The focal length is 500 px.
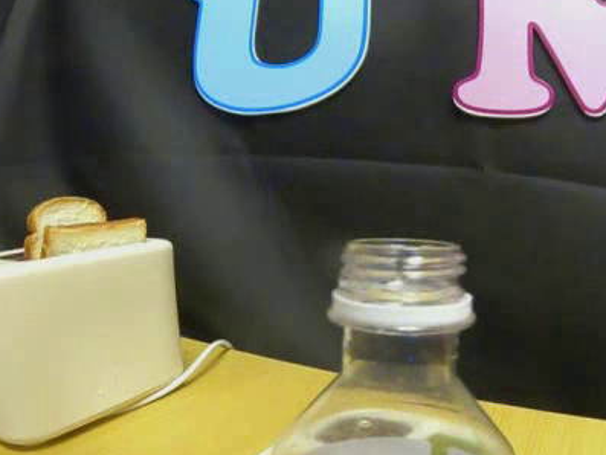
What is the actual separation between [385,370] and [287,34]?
1.995 ft

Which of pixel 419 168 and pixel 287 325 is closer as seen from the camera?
pixel 419 168

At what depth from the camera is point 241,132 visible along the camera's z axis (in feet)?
2.099

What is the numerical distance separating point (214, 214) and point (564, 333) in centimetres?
46.0

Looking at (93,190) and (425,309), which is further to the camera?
(93,190)

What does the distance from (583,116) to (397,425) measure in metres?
0.476

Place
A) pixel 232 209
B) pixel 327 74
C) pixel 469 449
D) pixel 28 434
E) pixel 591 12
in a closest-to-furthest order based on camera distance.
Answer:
pixel 469 449, pixel 28 434, pixel 591 12, pixel 327 74, pixel 232 209

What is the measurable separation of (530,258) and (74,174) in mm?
736

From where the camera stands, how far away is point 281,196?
61.2 cm

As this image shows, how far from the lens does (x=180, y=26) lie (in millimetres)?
698

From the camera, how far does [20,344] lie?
0.319 m

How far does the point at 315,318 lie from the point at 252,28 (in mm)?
450

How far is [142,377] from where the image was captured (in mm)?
419

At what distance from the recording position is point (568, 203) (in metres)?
0.452

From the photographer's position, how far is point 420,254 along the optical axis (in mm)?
97

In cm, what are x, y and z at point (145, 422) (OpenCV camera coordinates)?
(-13.7, 17.8, 37.4)

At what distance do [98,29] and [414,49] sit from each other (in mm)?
596

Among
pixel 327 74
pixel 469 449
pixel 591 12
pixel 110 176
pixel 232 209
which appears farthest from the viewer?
pixel 110 176

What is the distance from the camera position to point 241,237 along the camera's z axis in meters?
0.641

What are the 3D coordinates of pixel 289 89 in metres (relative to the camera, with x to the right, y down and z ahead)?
(-0.022, -0.199, 0.606)

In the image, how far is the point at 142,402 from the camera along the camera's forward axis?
413mm

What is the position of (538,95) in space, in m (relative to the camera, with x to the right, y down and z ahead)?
(0.233, -0.168, 0.464)

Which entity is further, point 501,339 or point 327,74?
point 327,74
